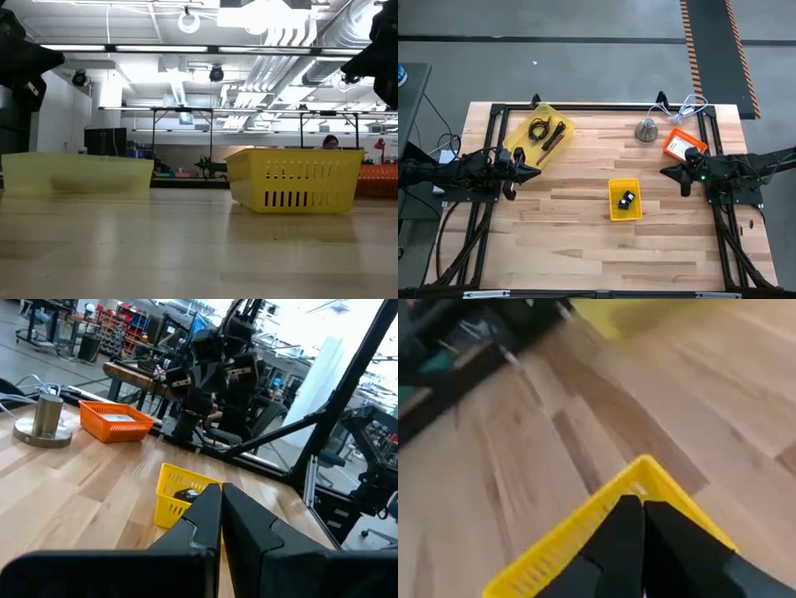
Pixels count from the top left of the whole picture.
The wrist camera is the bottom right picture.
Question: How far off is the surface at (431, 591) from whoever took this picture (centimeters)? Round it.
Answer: 47 cm or so.

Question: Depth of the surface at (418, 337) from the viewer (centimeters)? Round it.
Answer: That's 99 cm.

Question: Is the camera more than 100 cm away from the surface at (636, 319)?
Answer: No.

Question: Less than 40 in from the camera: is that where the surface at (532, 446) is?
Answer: Yes.

